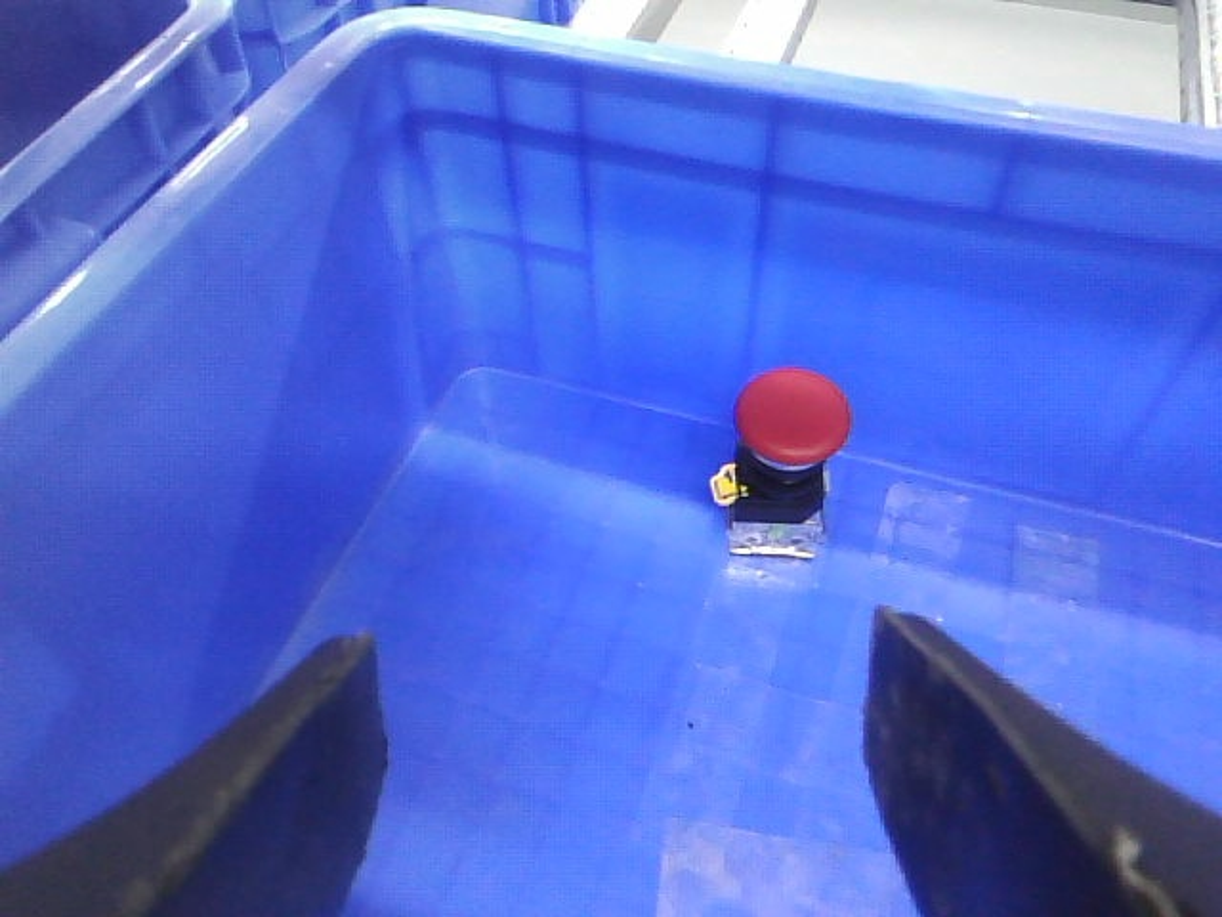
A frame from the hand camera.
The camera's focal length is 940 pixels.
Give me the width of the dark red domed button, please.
about 37 millimeters
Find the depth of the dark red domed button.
about 311 millimeters
